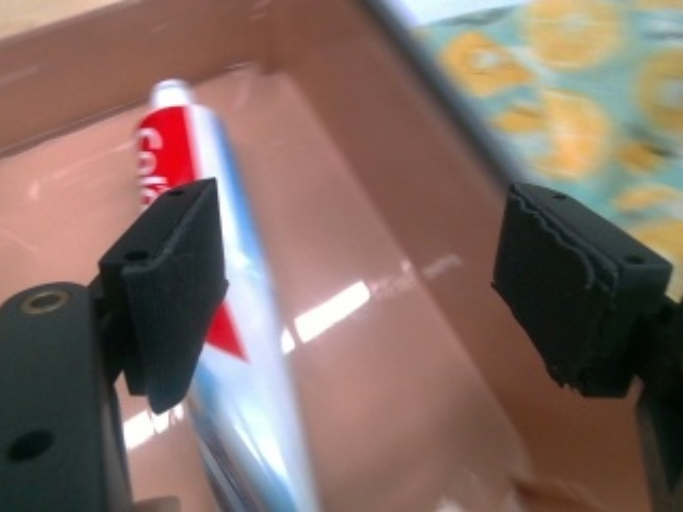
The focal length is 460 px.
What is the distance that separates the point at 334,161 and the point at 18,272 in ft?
0.49

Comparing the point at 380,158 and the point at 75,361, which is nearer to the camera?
the point at 75,361

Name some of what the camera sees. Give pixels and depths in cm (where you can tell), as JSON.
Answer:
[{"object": "toothpaste tube", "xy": [220, 321]}, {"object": "tray", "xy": [391, 353], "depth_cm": 19.5}]

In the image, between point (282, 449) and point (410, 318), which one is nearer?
point (282, 449)

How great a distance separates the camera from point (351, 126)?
0.688ft

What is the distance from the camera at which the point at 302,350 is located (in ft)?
0.63

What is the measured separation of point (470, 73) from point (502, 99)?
0.02m

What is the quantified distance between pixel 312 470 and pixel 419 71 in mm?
148

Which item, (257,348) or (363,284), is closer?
(257,348)

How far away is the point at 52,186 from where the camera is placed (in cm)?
20.8

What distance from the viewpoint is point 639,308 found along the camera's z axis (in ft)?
0.25

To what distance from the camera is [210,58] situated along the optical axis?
22.9 centimetres

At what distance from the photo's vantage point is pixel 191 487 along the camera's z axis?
0.17 meters

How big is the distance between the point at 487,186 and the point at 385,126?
5.6 centimetres

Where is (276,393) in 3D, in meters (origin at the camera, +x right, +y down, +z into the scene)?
(-0.020, 0.043, 0.145)

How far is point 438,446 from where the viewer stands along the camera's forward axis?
0.601 feet

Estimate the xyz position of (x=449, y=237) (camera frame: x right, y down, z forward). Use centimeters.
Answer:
(4.1, -0.7, 17.8)

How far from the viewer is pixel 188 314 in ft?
0.29
